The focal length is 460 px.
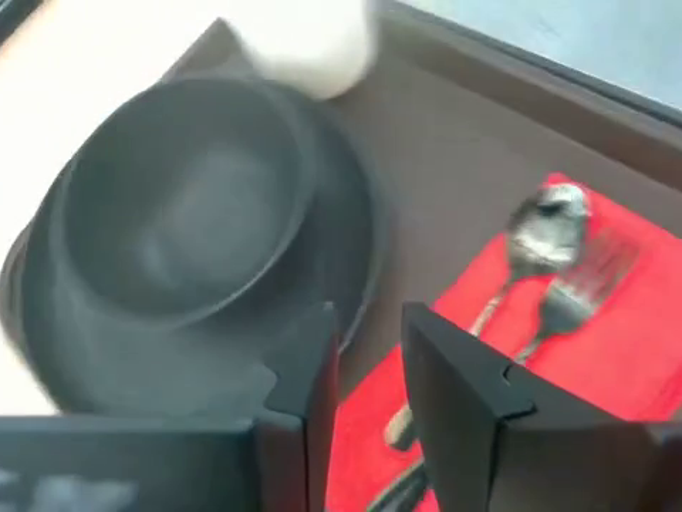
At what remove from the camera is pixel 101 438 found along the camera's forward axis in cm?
3.3

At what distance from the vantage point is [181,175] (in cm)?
29.2

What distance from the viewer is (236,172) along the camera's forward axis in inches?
11.27

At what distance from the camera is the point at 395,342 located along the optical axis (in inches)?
10.55

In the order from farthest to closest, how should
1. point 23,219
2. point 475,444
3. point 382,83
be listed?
point 23,219 > point 382,83 > point 475,444

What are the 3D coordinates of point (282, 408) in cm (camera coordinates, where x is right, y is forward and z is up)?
(-0.8, 6.0, -2.0)

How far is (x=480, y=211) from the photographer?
0.282 m

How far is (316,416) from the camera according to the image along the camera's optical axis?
0.071 metres

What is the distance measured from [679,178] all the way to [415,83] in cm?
16.6

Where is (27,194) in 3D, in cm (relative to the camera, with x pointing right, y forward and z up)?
(-26.2, 37.2, 5.2)

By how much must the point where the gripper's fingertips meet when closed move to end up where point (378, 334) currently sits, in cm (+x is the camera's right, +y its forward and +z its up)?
(1.6, 16.2, -2.8)

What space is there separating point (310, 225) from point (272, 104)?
0.083 metres

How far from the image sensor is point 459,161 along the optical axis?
0.971 feet

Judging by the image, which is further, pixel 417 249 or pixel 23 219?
pixel 23 219

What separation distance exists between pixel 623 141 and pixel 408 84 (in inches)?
5.38

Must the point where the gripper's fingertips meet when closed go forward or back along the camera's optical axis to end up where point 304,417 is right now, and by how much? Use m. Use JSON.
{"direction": "back", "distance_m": 0.051}

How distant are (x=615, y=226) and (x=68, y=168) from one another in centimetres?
30.9

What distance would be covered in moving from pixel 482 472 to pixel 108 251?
0.261 meters

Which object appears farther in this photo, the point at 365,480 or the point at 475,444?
the point at 365,480

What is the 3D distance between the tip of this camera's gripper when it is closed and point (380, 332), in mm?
166

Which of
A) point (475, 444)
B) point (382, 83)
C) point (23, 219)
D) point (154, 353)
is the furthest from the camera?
point (23, 219)

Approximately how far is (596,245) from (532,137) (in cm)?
7.8

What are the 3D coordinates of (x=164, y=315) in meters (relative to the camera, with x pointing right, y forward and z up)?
(-0.085, 0.217, -0.028)

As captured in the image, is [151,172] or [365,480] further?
[151,172]

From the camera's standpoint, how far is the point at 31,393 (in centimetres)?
31.0

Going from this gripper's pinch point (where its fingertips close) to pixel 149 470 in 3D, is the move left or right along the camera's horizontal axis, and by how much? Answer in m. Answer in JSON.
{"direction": "left", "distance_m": 0.021}

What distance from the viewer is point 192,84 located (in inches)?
10.17
